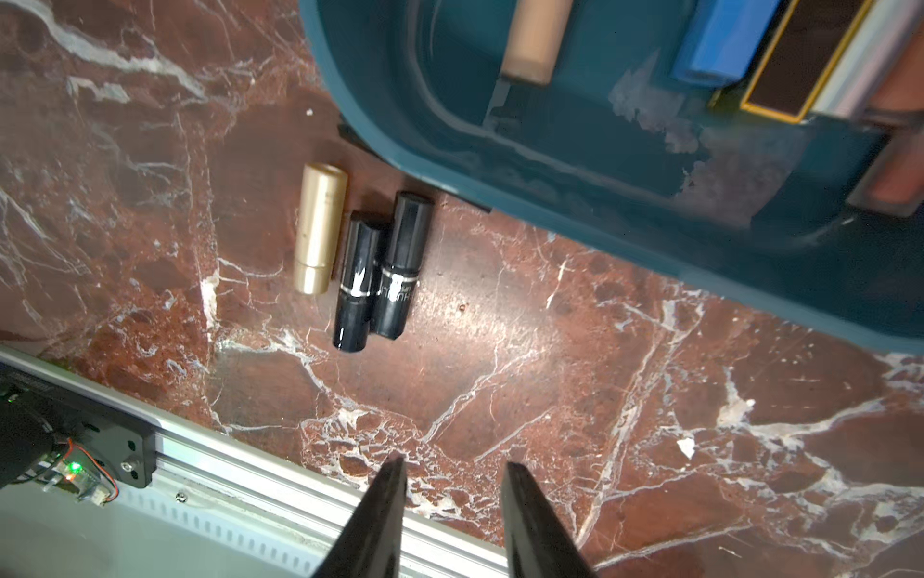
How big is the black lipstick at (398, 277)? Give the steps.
True size: about 7.4 cm
Edge pixels: (385, 337), (417, 195)
Size in the image = sqrt((417 - 385)^2 + (337 - 195)^2) = 146 px
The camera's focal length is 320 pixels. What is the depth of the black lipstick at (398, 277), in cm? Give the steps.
Distance = focal length * true size / size in the image = 320 * 7.4 / 146 = 16.2 cm
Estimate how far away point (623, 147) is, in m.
0.146
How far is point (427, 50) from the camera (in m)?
0.143
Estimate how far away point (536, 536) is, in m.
0.065
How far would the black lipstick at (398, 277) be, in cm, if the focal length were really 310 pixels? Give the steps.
Distance = focal length * true size / size in the image = 310 * 7.4 / 146 = 15.7 cm
